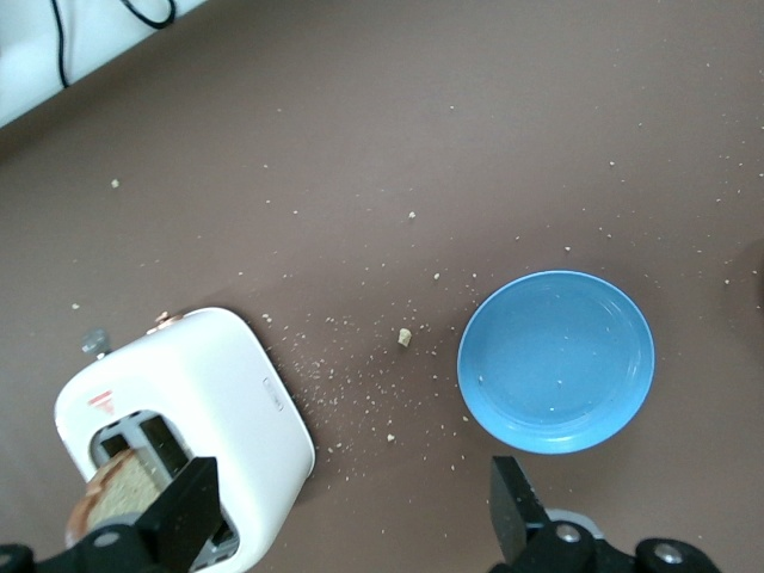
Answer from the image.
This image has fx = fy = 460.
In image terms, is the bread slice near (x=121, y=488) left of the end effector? yes
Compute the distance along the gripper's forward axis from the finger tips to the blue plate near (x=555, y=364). 325 millimeters
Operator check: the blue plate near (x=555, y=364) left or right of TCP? right
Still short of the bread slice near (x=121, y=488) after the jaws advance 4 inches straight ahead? yes
